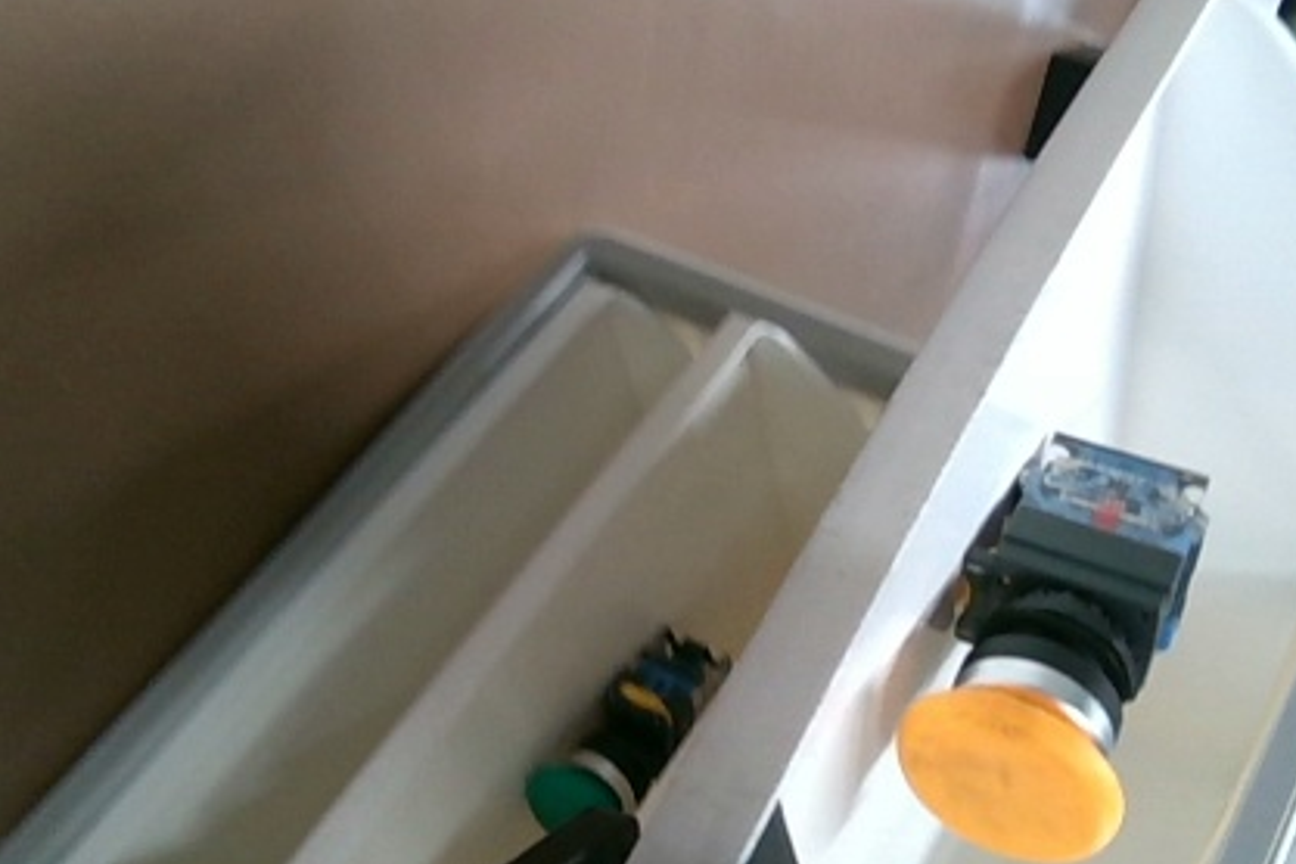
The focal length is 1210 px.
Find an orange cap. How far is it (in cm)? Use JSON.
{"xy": [1002, 762], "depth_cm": 19.9}
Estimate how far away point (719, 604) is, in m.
0.44
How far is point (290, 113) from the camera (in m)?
0.32
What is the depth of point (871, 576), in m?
0.16
